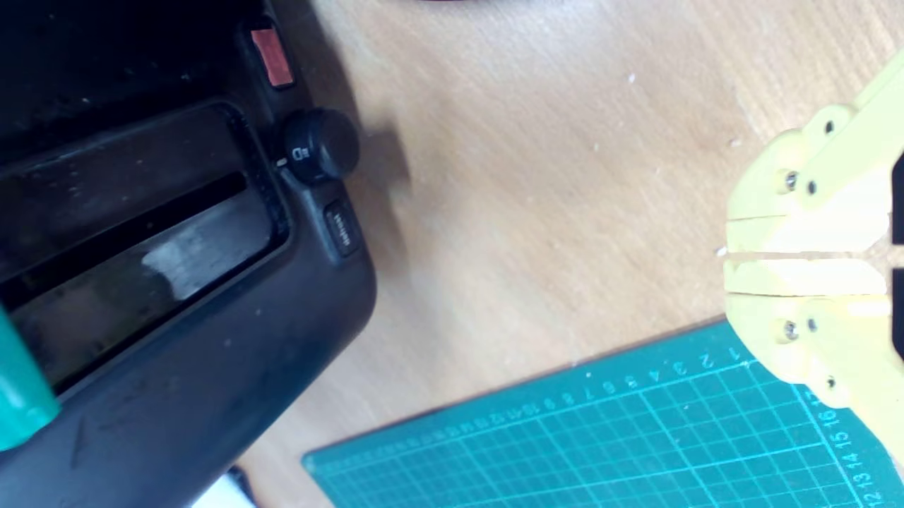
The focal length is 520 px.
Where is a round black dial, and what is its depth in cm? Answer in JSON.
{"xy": [319, 144], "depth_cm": 22.7}
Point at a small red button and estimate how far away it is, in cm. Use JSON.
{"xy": [272, 57], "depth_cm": 22.7}
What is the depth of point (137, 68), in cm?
17.7
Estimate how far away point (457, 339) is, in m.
0.33
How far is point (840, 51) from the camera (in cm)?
17.9
